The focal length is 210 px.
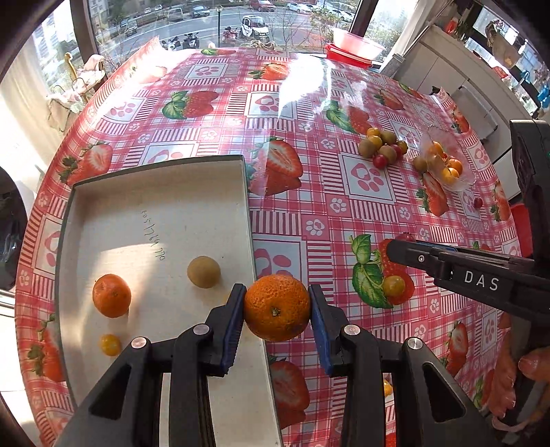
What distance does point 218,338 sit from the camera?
2.96 inches

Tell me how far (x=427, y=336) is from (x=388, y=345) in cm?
19.3

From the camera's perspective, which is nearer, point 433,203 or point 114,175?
point 114,175

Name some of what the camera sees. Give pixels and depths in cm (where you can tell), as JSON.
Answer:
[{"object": "mandarin", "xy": [276, 307], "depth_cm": 9.6}, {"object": "brown kiwi-like fruit", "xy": [204, 271], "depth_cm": 15.8}, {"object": "grey tray", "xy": [248, 206]}, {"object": "red basin", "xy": [348, 56]}, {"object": "small yellow tomato", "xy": [109, 345], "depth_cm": 12.7}]

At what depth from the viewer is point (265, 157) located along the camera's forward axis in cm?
23.6

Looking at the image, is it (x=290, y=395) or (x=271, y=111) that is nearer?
(x=290, y=395)

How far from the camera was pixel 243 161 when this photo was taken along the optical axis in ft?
0.631

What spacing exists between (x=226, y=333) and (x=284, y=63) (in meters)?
0.474

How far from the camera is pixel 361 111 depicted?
30.4cm

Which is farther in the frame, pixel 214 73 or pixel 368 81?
pixel 368 81

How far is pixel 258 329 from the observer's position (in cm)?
9.7

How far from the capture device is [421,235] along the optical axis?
0.231 metres

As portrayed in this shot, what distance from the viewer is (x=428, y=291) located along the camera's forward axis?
205mm

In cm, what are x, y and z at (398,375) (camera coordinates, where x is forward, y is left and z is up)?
(5.8, -4.6, -5.4)

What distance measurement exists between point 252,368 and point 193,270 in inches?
3.86

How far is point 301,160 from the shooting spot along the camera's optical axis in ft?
0.796

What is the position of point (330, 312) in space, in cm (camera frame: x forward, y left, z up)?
(9.1, -2.5, -3.5)

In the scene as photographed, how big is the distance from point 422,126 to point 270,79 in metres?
0.329
